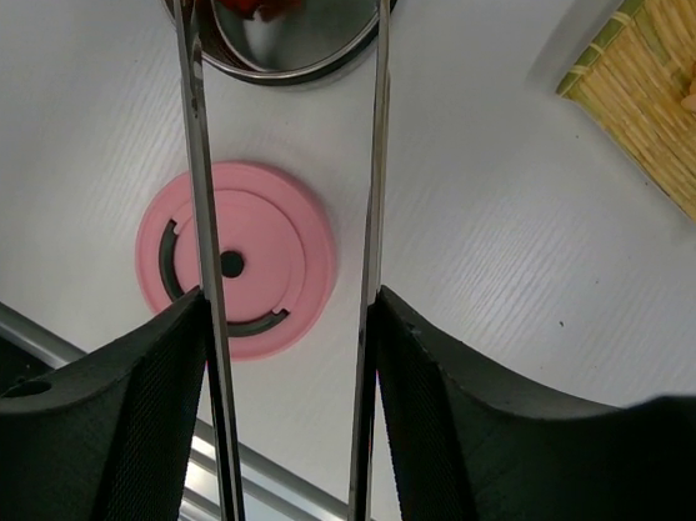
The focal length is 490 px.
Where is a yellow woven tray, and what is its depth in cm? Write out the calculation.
Location: (630, 78)
Endpoints: (570, 72), (691, 72)
Apparent span = 691 − 570 = 121 px
Real span ≈ 6.2 cm
Depth = focal length × real span ÷ apparent span = 490 × 6.2 ÷ 121 = 25.1 cm
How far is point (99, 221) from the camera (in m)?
0.319
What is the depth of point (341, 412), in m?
0.315
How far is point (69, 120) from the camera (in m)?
0.312
